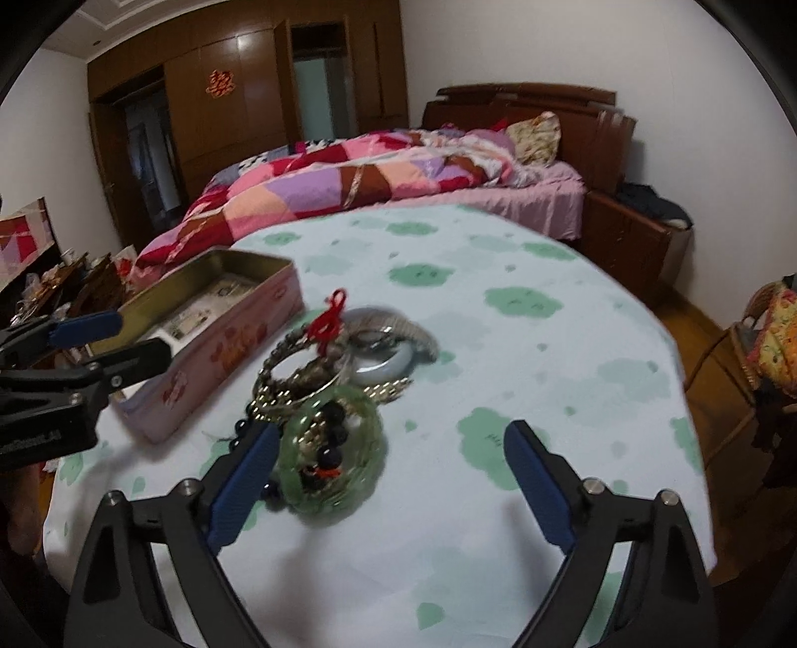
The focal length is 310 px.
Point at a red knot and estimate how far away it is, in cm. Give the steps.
Position in the image: (332, 317)
Edge pixels: (315, 342), (346, 297)
Size in pixels = √((346 − 315)² + (342 − 297)²) = 55 px
True size ≈ 3.8 cm
Distance = focal length × true size / size in pixels = 310 × 3.8 / 55 = 21.4 cm
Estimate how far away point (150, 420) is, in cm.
15.6
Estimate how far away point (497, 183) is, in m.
1.126
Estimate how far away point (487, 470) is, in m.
0.148
